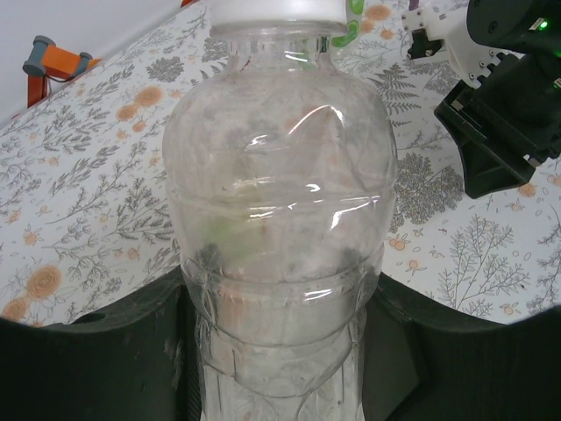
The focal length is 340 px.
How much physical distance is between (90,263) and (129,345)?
0.39m

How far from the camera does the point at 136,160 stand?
0.46 metres

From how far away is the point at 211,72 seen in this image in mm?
528

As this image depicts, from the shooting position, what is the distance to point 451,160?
0.42 metres

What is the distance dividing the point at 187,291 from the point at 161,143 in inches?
16.25

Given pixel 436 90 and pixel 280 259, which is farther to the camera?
pixel 436 90

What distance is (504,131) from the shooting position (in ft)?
0.92

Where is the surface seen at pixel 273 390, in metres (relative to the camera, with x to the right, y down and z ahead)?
(-0.001, 0.045, 0.086)

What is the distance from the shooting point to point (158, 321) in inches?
3.06

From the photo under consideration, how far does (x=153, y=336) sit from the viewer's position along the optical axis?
7.5 cm

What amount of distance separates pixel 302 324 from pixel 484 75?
0.29 metres

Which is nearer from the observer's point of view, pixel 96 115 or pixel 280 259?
pixel 280 259

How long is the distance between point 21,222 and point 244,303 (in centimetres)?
48.2

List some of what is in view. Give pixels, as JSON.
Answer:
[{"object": "white cap", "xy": [276, 9]}, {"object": "transparent bottle", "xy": [276, 219]}]

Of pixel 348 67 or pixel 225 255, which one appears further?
pixel 348 67

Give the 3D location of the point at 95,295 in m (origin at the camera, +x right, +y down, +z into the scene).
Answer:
(-0.205, 0.094, 0.383)

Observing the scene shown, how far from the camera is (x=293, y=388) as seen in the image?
0.281 ft

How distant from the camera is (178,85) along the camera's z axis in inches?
20.54
